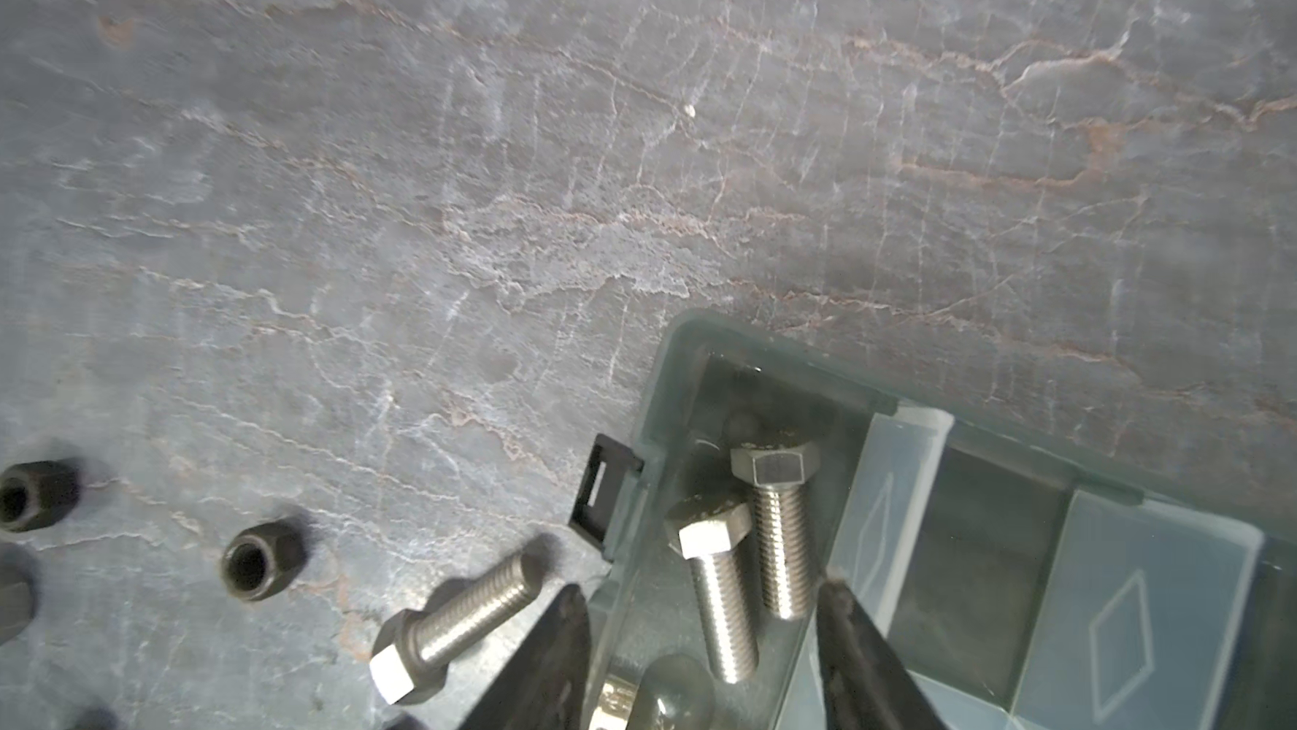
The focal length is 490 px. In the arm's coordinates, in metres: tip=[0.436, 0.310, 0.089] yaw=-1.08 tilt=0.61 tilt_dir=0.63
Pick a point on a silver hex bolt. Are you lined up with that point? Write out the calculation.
Silver hex bolt: pixel (708, 523)
Going straight down, the gripper lands at: (709, 553)
Error right in the image ≈ 0.001 m
Error up in the image ≈ 0.008 m
Image right, in the arm's axes = (cos(yaw), sin(yaw)) = (cos(-1.08), sin(-1.08)) = (0.471, -0.882)
Image up, in the arm's axes = (-sin(yaw), cos(yaw)) = (0.882, 0.471)
Move = error right × image right + error up × image up = 0.001 × (0.471, -0.882) + 0.008 × (0.882, 0.471) = (0.008, 0.003) m
Target = tip + move = (0.436, 0.310) + (0.008, 0.003) = (0.444, 0.313) m
Distance to move = √(0.008² + 0.003²) = 0.009 m
Lined up (within 0.02 m)? 0.009 < 0.02, so yes
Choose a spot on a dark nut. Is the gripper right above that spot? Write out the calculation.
Dark nut: pixel (266, 554)
Going straight down, the gripper lands at: (709, 553)
Error right in the image ≈ -0.149 m
Error up in the image ≈ -0.009 m
Image right, in the arm's axes = (cos(yaw), sin(yaw)) = (cos(-1.08), sin(-1.08)) = (0.471, -0.882)
Image up, in the arm's axes = (-sin(yaw), cos(yaw)) = (0.882, 0.471)
Move = error right × image right + error up × image up = -0.149 × (0.471, -0.882) + (-0.009) × (0.882, 0.471) = (-0.078, 0.127) m
Target = tip + move = (0.436, 0.310) + (-0.078, 0.127) = (0.358, 0.437) m
Distance to move = √((-0.078)² + 0.127²) = 0.149 m
Lined up (within 0.02 m)? 0.149 ≥ 0.02, so no
